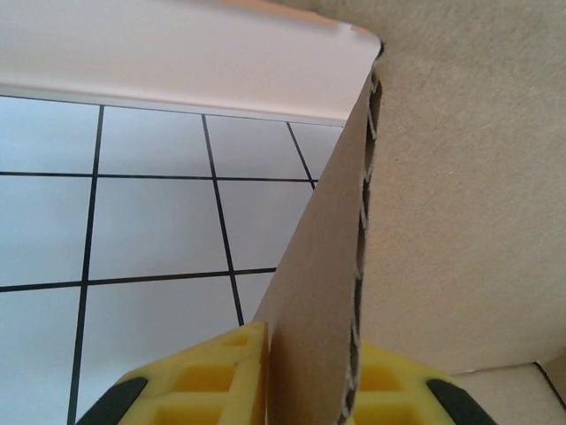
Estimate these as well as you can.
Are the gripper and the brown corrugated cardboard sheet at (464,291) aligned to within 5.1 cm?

No

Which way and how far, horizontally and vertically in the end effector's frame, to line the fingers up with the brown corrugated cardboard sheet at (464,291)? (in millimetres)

Right by 79 mm, then down by 26 mm.

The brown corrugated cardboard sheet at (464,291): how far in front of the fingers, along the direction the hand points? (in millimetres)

Roughly 53 mm.

